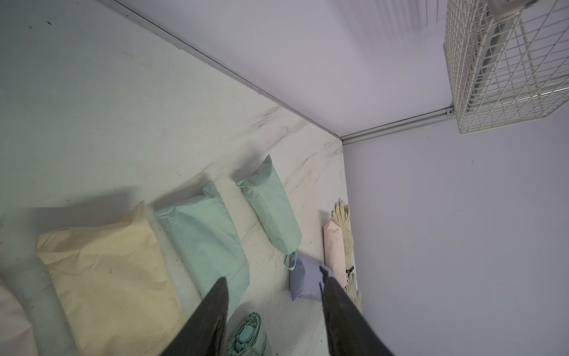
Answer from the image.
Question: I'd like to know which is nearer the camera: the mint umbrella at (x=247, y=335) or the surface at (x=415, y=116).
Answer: It looks like the mint umbrella at (x=247, y=335) is nearer.

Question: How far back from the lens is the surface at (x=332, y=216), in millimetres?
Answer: Roughly 644 millimetres.

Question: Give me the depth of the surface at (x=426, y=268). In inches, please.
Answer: The surface at (x=426, y=268) sits about 26.6 inches away.

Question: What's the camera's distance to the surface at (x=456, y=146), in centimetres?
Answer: That's 65.4 centimetres.

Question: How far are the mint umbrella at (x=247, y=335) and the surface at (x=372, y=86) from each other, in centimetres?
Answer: Looks like 55.6 centimetres.

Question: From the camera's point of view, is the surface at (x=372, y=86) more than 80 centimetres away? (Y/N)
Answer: N

